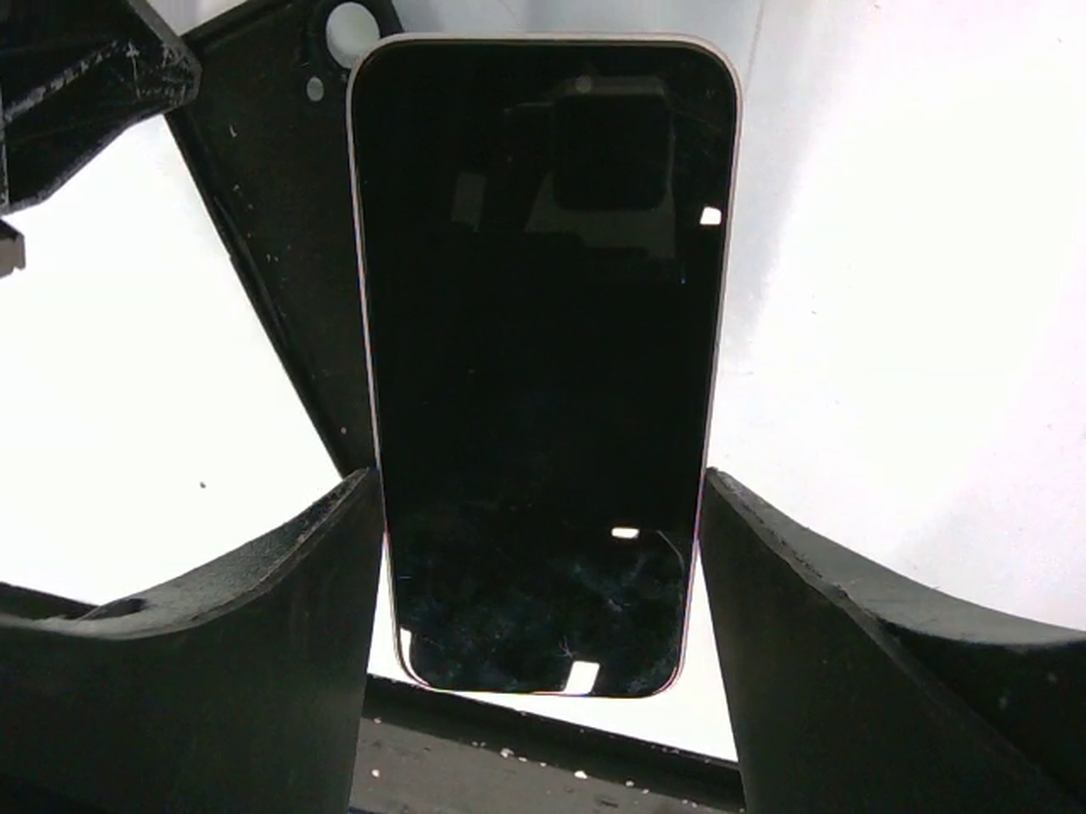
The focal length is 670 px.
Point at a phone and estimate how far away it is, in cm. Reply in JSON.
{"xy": [545, 177], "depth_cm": 12.1}
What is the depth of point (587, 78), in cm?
11.4
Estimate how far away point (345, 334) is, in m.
0.218
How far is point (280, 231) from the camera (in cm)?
20.8
